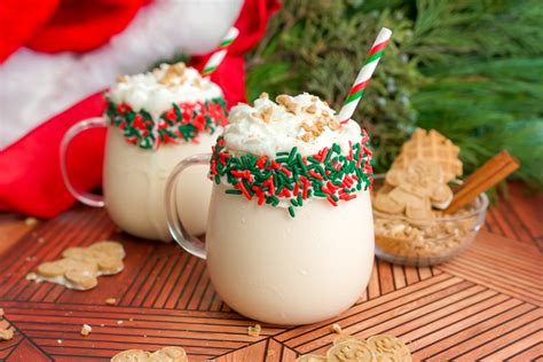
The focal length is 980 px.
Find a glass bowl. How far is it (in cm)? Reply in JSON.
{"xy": [426, 233], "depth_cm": 64.1}
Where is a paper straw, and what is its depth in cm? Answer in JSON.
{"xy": [364, 76], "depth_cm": 56.6}
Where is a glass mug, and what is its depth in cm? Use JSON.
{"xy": [278, 253], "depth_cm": 54.5}
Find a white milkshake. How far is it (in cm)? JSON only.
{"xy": [286, 211], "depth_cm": 54.0}
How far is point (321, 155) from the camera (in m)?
0.536
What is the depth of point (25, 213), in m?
0.731
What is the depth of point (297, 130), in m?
0.543
